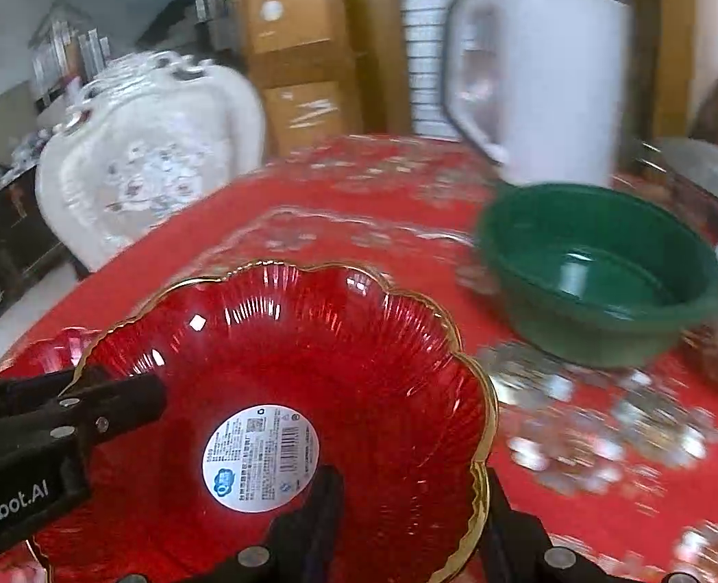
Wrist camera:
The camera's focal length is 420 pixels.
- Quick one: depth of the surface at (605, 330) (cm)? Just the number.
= 19.3
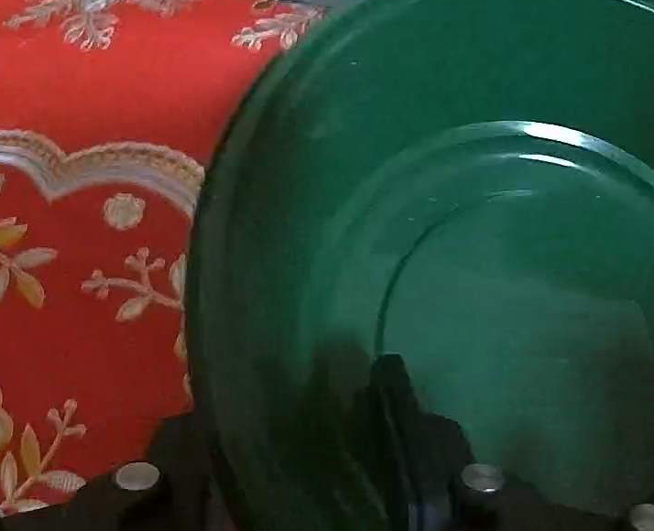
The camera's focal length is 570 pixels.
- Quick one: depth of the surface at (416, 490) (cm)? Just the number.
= 7.7
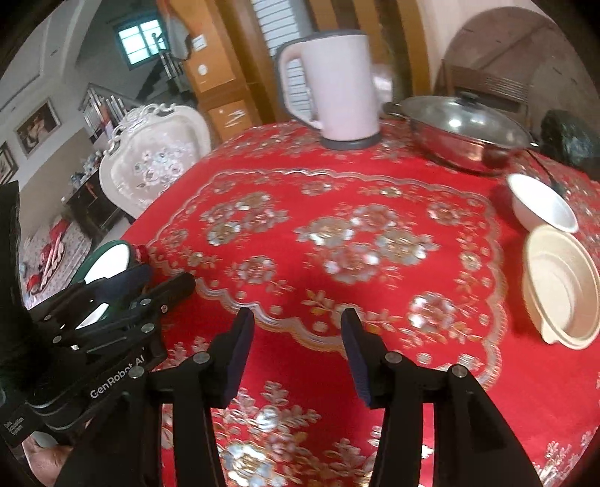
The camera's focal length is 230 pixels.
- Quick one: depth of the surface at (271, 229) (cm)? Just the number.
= 31.2
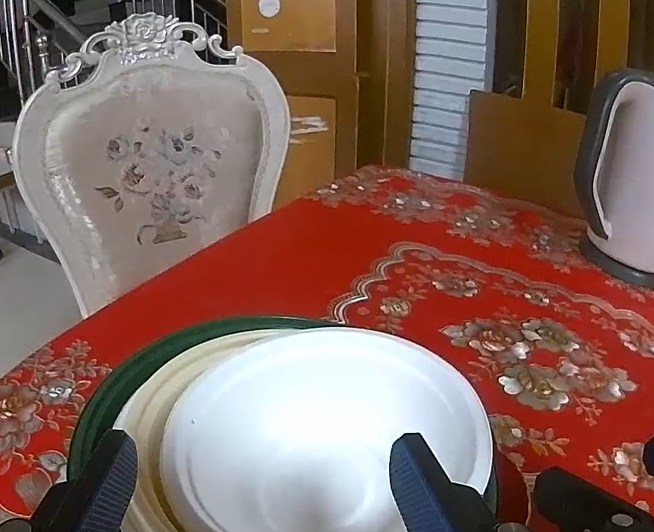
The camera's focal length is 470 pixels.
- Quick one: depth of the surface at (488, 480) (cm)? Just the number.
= 14.5
